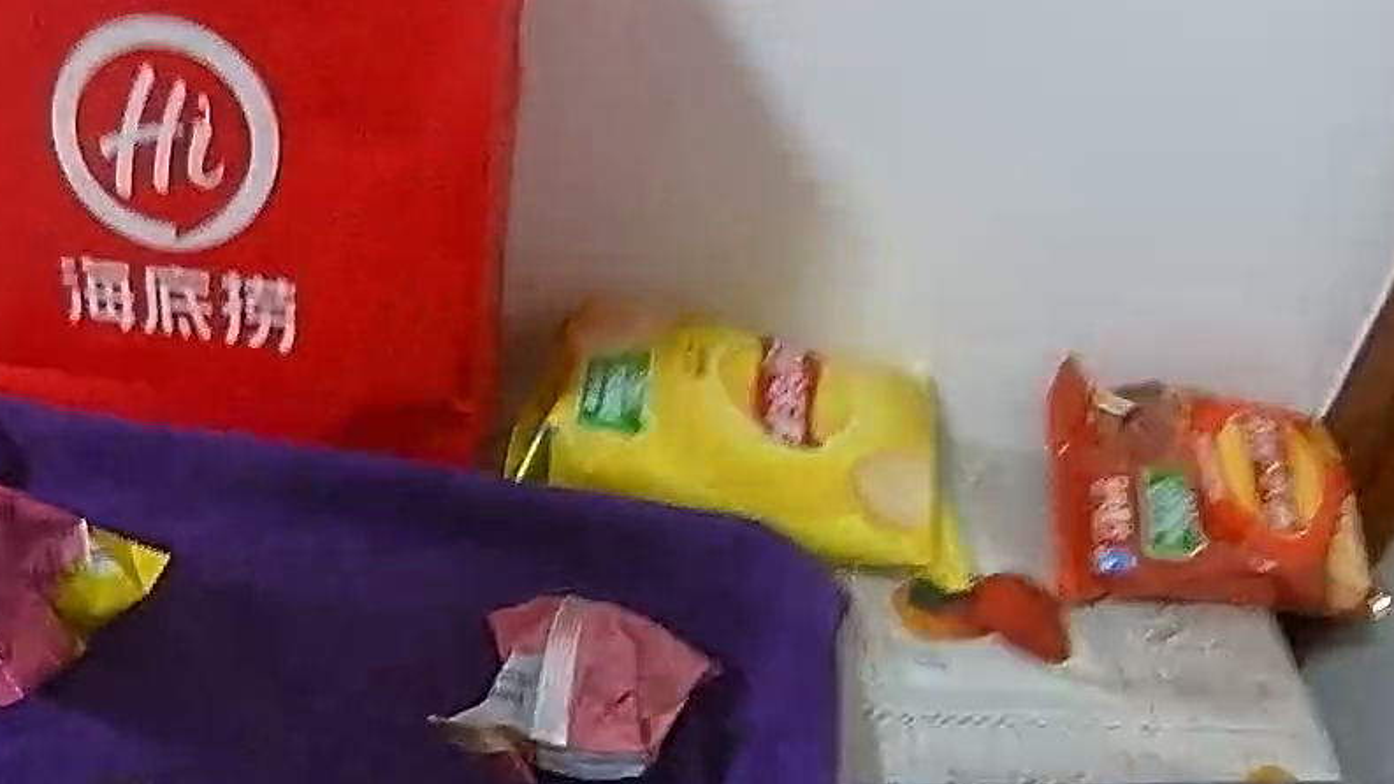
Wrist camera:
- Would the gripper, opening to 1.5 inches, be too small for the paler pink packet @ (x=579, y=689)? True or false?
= True.
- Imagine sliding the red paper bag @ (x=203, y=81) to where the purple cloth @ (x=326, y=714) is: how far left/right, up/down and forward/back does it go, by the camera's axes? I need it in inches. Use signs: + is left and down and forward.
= [-1.5, 8.0, 1.2]
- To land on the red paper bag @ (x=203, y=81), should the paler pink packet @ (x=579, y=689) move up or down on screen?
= up
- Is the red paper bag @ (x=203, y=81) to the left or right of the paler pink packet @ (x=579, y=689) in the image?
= left
